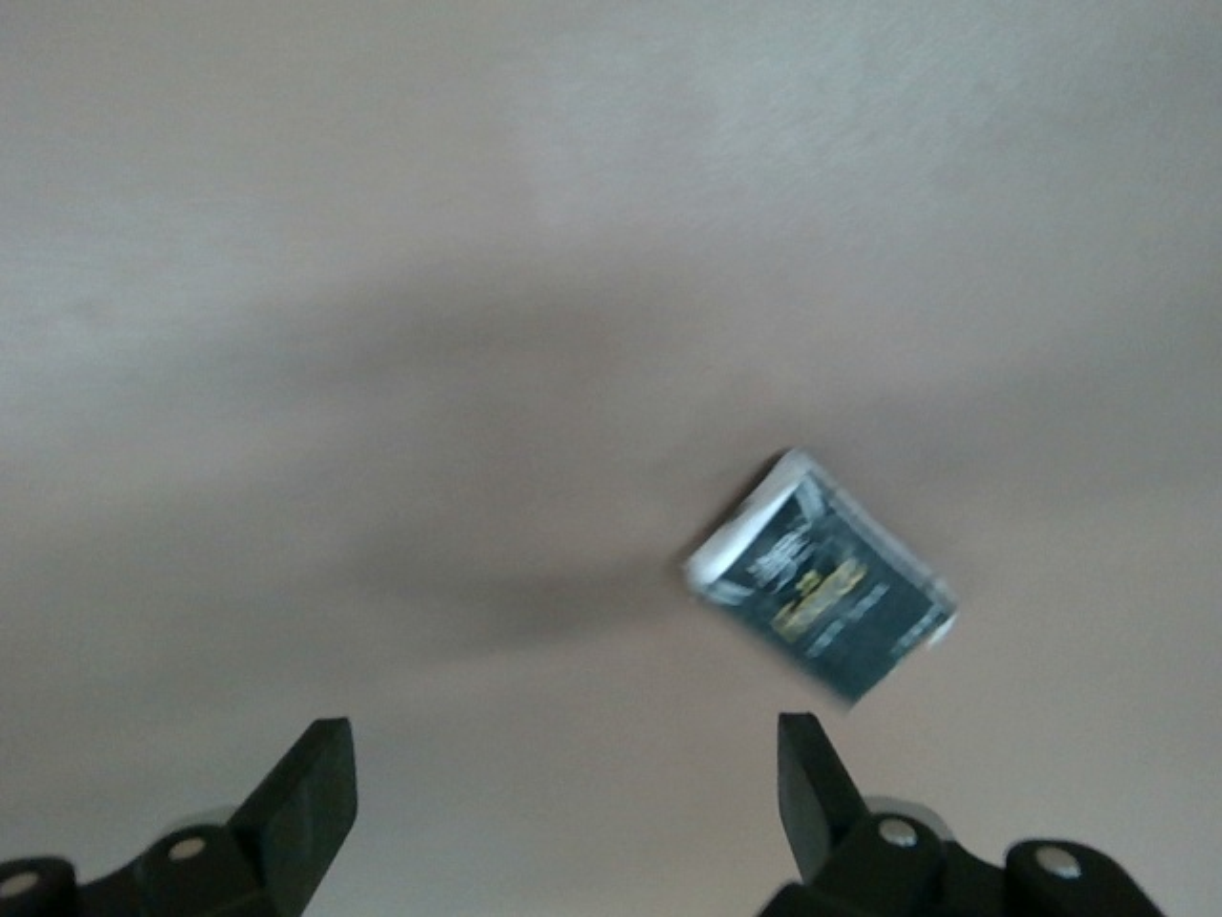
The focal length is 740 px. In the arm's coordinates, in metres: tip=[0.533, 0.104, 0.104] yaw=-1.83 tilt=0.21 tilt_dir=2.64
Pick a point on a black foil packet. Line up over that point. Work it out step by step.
Black foil packet: at (825, 602)
Going straight down, the gripper lands at: (597, 536)
Offset right in the picture ~ 0.079 m
Offset up in the picture ~ -0.018 m
Picture right, in the arm's axes = (cos(yaw), sin(yaw)) = (cos(-1.83), sin(-1.83)) = (-0.256, -0.967)
Picture up, in the arm's axes = (-sin(yaw), cos(yaw)) = (0.967, -0.256)
Move = offset right * picture right + offset up * picture up = 0.079 * (-0.256, -0.967) + (-0.018) * (0.967, -0.256) = (-0.038, -0.072) m
Goal = tip + move = (0.533, 0.104) + (-0.038, -0.072) = (0.495, 0.032) m
Distance to move = sqrt((-0.038)**2 + (-0.072)**2) = 0.081 m
Already lined up (within 0.02 m)? 0.081 >= 0.02, so no
